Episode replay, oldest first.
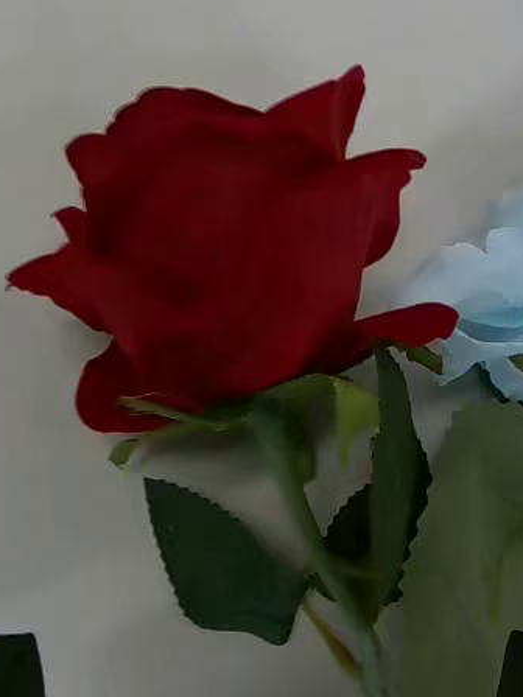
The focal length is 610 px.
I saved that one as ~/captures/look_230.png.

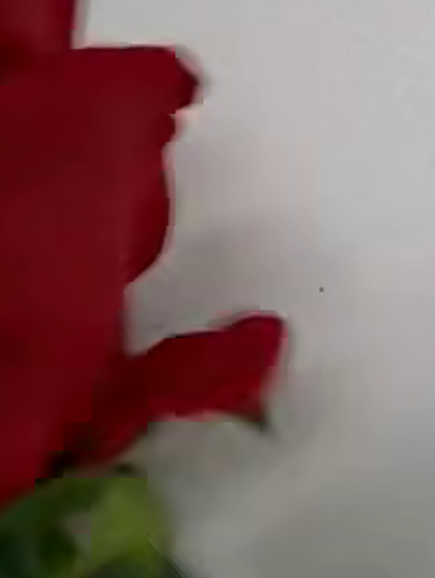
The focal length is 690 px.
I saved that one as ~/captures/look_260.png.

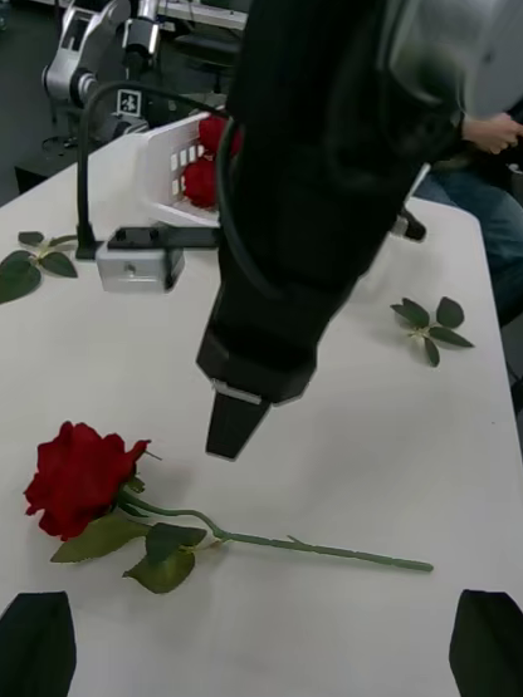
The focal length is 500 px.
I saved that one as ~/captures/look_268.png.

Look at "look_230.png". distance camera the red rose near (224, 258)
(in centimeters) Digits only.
10.6
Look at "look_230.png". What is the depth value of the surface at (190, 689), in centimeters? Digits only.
15.9
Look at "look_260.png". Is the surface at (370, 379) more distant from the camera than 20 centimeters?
No
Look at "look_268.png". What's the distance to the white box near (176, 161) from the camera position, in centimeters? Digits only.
76.4
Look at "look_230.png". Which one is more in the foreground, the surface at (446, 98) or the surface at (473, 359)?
surface at (473, 359)
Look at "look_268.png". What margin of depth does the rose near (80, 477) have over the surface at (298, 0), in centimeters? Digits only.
15.5
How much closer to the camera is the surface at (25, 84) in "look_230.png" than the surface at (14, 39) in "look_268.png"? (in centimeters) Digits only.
429.0
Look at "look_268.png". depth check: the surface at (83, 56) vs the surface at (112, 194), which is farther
surface at (83, 56)
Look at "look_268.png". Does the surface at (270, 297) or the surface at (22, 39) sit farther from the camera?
surface at (22, 39)
